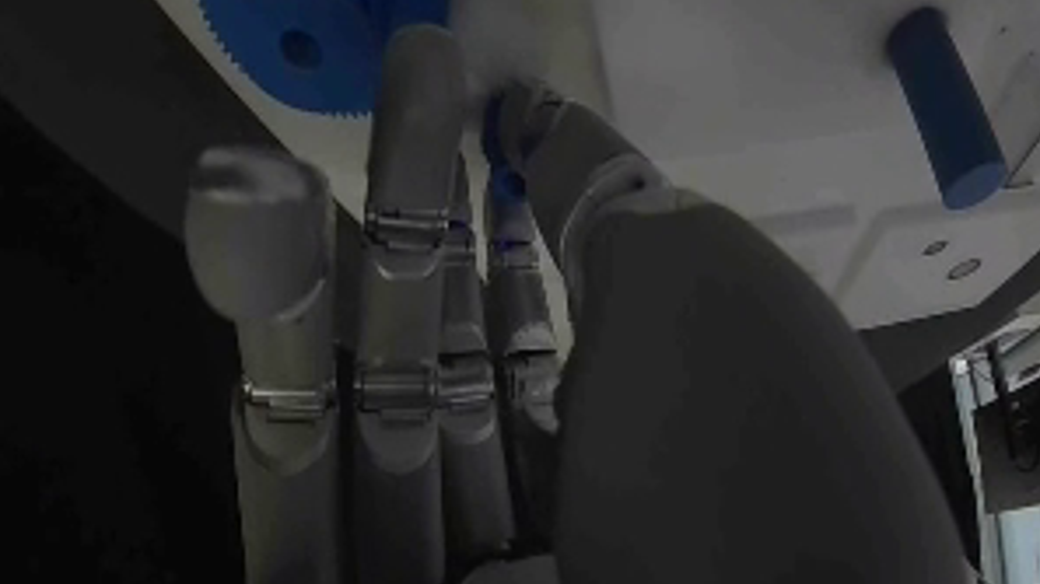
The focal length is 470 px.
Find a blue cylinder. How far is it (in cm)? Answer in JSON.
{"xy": [957, 138], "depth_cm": 8.1}
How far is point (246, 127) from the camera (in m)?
0.13
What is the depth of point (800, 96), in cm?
11.5
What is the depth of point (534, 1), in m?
0.11
